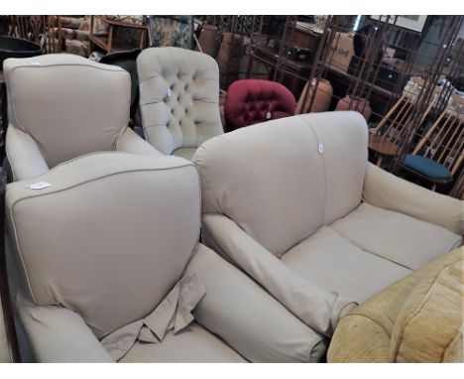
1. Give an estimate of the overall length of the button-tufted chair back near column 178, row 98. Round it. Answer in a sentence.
End to end, the button-tufted chair back near column 178, row 98 spans about 2 ft.
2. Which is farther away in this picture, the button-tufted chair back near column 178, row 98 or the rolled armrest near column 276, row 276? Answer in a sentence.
Checking the button-tufted chair back near column 178, row 98 against the rolled armrest near column 276, row 276, the farther from the camera turns out to be the button-tufted chair back.
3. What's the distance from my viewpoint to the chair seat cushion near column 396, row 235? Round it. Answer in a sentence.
Seen from the camera, the chair seat cushion near column 396, row 235 lies at a depth of 9 ft.
